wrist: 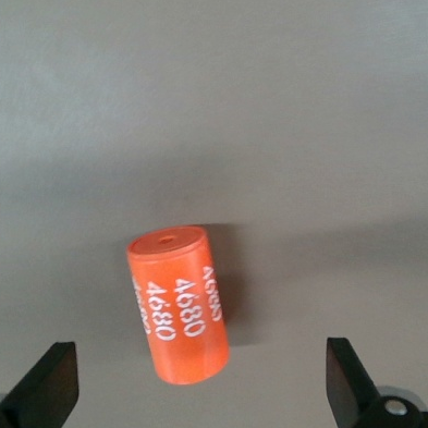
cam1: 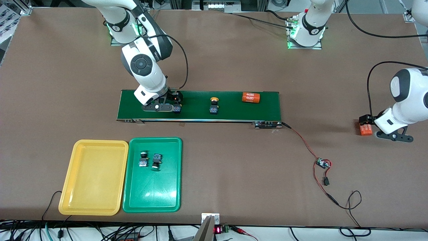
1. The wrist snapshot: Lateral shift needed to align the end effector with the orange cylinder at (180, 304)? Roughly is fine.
Left by 17 mm.
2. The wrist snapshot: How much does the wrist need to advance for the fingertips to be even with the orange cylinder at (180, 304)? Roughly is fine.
59 mm.
